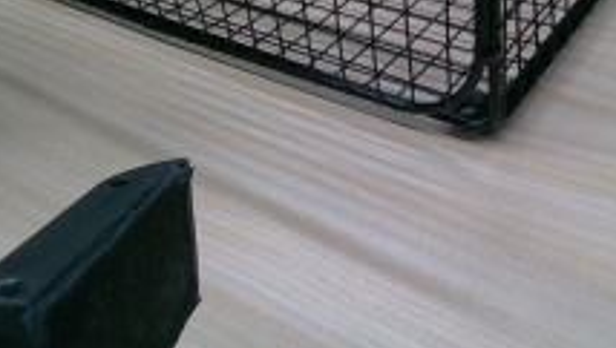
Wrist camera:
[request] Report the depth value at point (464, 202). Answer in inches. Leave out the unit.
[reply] 7.0
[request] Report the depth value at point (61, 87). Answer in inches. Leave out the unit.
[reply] 10.1
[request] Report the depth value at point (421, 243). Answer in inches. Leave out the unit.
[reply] 6.7
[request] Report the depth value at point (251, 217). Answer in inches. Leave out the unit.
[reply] 7.4
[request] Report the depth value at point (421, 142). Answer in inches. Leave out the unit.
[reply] 7.8
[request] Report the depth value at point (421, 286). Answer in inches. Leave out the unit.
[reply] 6.3
